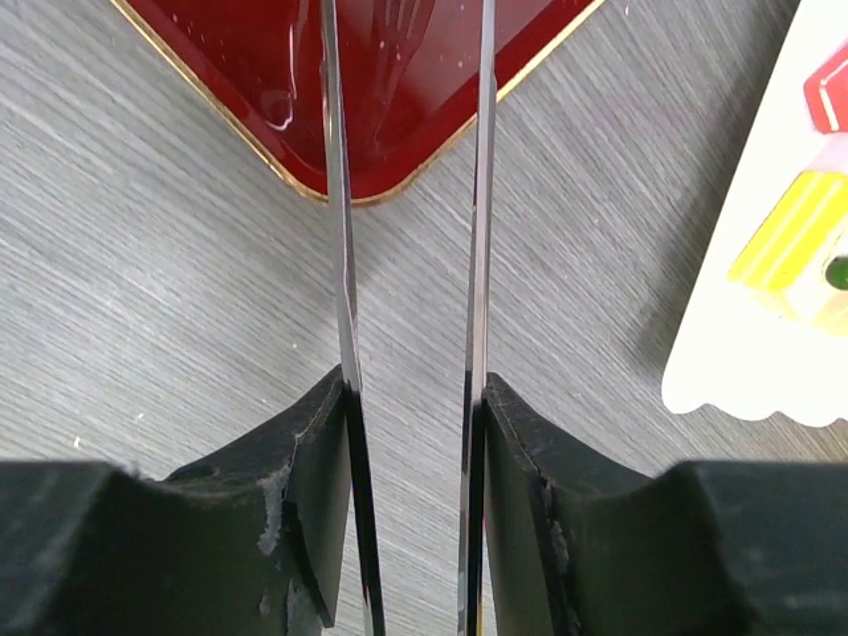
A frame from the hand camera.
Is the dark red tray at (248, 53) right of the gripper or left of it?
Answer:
left
